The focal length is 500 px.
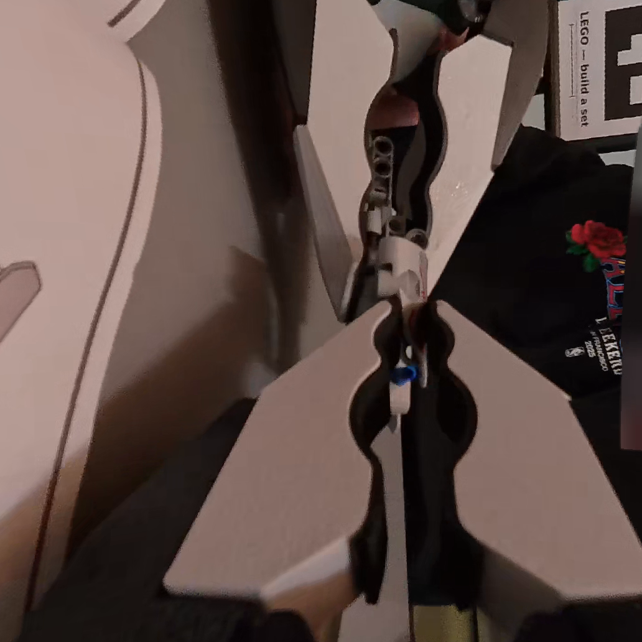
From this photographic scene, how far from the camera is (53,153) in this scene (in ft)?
0.316

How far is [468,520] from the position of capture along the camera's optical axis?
68mm

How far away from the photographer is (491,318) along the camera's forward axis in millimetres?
386

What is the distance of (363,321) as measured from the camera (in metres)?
0.121

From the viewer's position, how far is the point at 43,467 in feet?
0.311

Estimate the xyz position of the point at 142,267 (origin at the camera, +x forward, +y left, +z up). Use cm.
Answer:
(13.1, 3.9, 1.1)

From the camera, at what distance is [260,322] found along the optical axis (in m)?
0.181

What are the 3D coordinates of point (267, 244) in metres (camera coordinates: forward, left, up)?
(0.194, 0.016, 0.026)

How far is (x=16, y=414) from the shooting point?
0.300 feet

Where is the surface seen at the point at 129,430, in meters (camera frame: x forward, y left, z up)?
(0.120, 0.040, -0.026)

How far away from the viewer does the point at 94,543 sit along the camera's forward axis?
7.5 cm

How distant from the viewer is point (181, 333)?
141 millimetres
